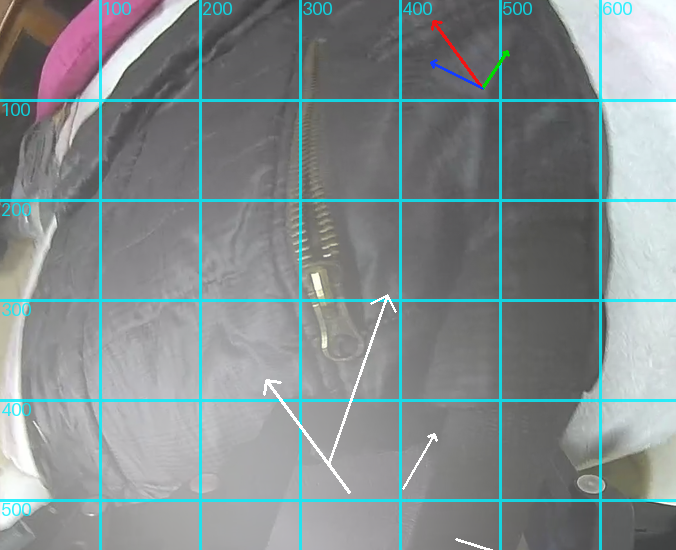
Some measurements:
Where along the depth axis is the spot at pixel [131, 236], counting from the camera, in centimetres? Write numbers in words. Nineteen centimetres
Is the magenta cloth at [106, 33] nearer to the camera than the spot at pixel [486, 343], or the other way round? The spot at pixel [486, 343]
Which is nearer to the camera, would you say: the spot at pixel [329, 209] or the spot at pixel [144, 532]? The spot at pixel [144, 532]
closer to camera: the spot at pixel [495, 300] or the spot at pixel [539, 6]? The spot at pixel [495, 300]
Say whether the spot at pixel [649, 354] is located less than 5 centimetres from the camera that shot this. No
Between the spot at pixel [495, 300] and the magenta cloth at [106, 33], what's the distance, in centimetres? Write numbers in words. Eighty-one centimetres
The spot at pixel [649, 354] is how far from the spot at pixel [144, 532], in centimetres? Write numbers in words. Thirteen centimetres
